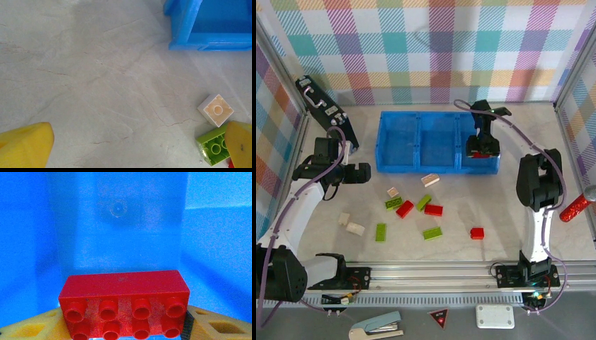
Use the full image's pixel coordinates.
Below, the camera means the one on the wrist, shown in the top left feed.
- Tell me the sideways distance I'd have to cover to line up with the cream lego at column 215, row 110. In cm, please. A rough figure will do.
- For the cream lego at column 215, row 110: 11 cm right.
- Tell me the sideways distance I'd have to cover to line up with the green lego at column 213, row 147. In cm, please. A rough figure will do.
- For the green lego at column 213, row 147: 10 cm right.
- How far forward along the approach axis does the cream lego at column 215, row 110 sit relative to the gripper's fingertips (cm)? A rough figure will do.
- Approximately 11 cm.
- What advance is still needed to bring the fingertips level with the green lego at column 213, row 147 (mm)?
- It's 88 mm.
